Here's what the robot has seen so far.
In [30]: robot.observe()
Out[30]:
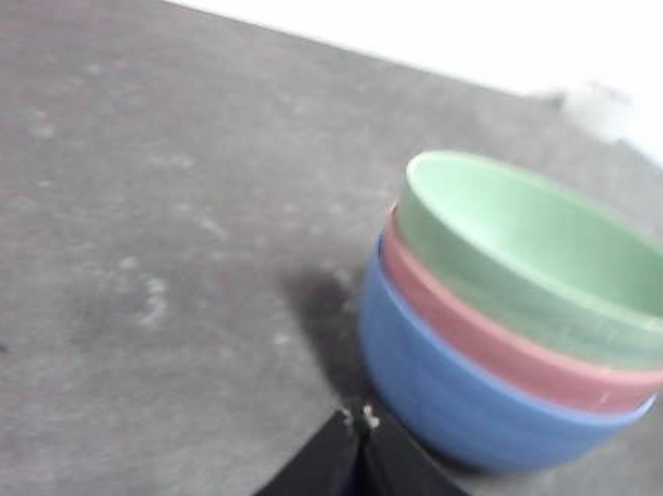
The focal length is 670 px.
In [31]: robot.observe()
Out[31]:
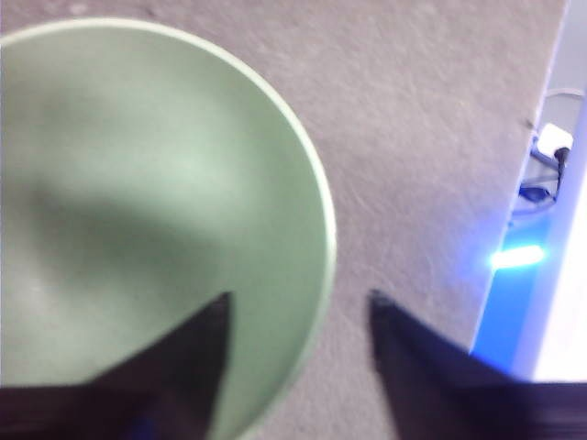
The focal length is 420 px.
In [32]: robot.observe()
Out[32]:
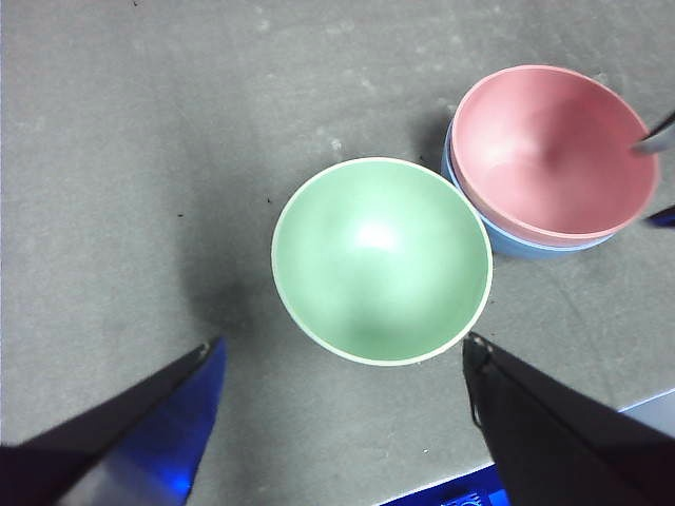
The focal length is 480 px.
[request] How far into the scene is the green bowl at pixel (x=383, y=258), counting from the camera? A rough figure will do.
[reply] Approximately 39 cm.
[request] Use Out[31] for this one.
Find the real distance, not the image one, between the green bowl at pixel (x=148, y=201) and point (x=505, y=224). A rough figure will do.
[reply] Somewhere around 22 cm.
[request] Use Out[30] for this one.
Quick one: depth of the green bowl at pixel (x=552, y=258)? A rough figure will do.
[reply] That's 37 cm.
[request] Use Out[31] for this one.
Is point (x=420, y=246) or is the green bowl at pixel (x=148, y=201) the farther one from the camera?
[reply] Point (x=420, y=246), I'd say.
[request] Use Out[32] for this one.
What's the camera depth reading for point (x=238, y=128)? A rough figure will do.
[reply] Roughly 44 cm.
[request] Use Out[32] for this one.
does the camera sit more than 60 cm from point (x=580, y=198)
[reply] no
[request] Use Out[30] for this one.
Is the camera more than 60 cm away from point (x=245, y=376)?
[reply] no
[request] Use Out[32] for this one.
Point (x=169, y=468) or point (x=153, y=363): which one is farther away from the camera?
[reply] Point (x=153, y=363), by depth.
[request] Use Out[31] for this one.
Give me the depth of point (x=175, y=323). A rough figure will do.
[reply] 22 cm or so.
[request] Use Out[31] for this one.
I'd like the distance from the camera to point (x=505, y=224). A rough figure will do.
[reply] About 27 cm.
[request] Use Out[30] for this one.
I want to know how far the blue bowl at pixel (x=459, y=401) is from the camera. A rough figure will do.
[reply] Somewhere near 27 cm.
